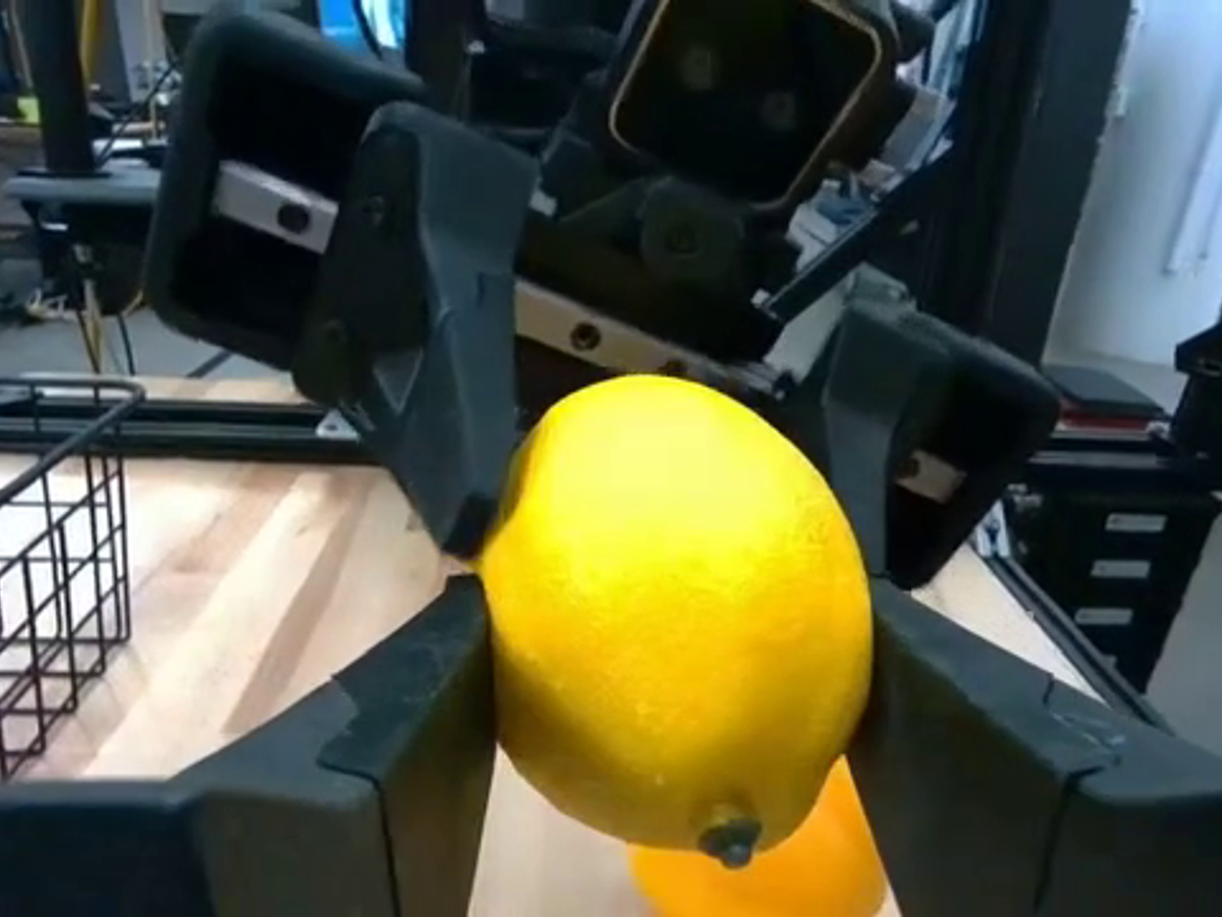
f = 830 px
[request] Which of the orange at pixel <815, 877> or the lemon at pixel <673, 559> could the wrist camera touch with a longer straight move?
[reply] The orange
[request] Sweeping upward from the bottom border of the picture, would the lemon be reached after the orange at pixel <815, 877>?
[reply] Yes
[request] Under the convention that brightness falls off with distance from the lens in a depth image, which object shows up more dimly, the orange at pixel <815, 877> or the lemon?
[reply] The orange
